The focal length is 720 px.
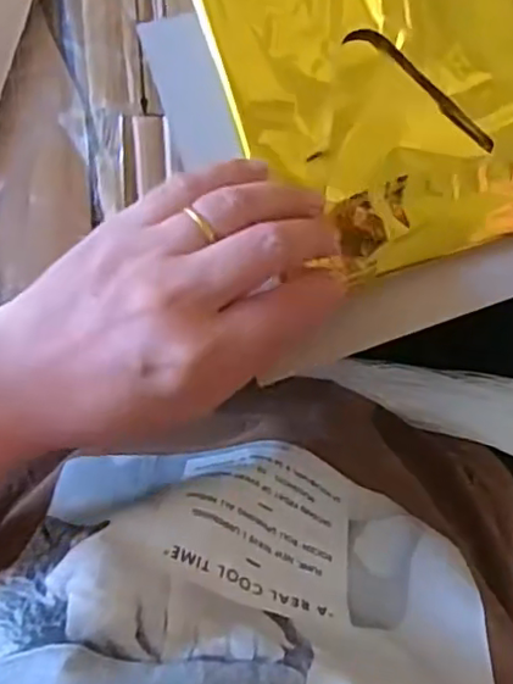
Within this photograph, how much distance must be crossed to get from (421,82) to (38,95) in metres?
0.164

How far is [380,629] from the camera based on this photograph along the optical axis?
0.300 metres

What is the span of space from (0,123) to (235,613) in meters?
0.219

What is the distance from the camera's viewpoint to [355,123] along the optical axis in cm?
29.5

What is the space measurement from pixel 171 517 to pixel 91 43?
0.662ft

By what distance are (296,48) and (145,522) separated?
7.96 inches

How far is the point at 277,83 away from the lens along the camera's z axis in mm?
296

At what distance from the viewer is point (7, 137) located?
0.316m

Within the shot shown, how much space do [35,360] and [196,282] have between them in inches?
2.36

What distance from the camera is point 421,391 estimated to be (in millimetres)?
521

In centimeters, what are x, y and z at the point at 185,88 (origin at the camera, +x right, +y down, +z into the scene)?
(-2.9, -11.2, 31.0)

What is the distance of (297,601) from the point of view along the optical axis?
0.974 feet

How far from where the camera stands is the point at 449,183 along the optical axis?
0.959ft

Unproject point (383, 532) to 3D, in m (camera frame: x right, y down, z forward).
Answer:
(0.064, 0.090, 0.353)

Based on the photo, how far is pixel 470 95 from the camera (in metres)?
0.288

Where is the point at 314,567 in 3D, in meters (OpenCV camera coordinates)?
(0.028, 0.095, 0.317)

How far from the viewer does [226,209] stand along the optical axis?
257mm

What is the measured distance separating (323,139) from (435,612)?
0.211 metres
